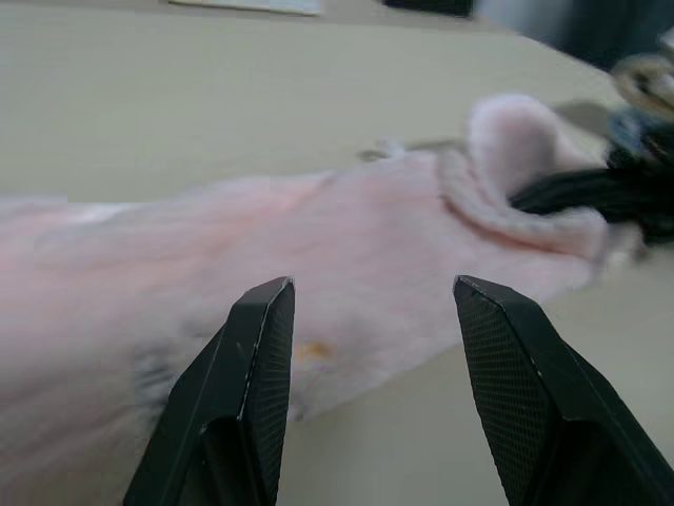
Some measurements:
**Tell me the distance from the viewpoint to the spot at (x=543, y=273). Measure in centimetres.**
About 19.2 centimetres.

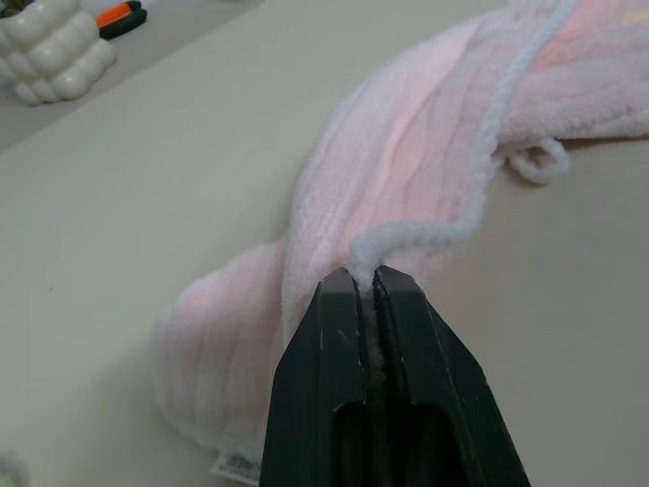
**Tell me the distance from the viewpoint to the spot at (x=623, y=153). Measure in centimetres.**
About 16.5 centimetres.

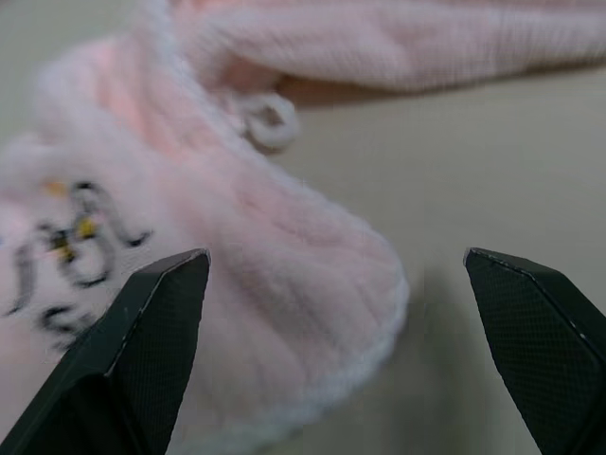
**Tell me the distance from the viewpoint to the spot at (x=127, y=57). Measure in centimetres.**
About 15.1 centimetres.

